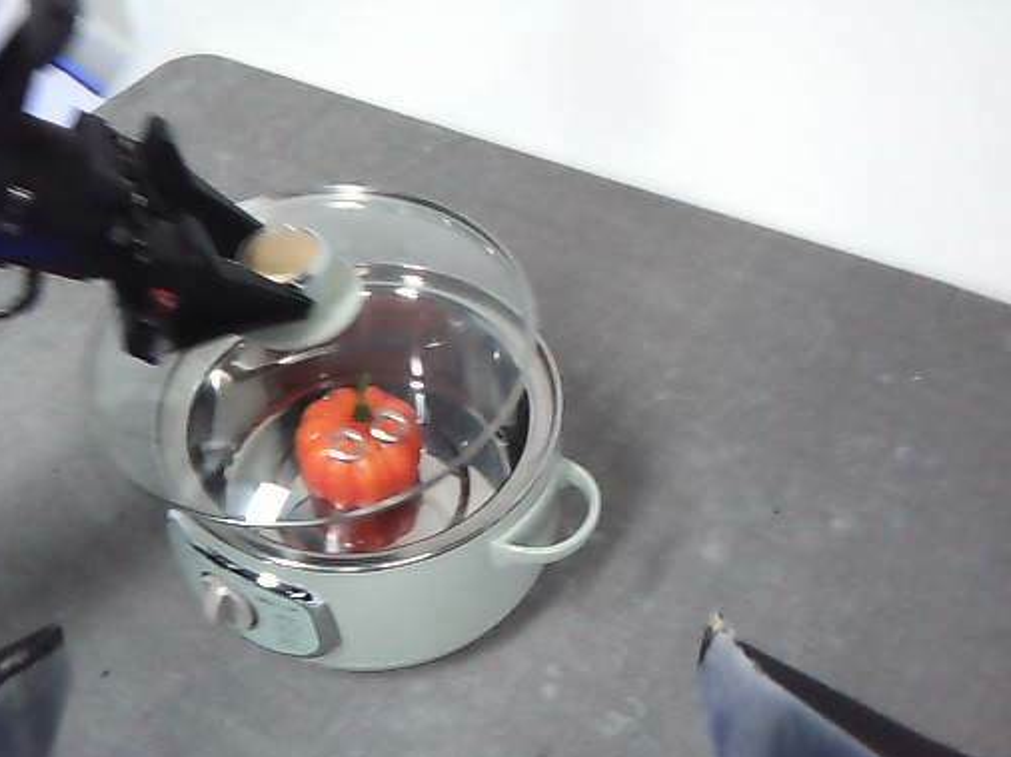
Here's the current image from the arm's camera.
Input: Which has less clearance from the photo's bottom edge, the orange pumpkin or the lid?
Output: The orange pumpkin
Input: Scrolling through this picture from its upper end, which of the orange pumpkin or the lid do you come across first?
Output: The lid
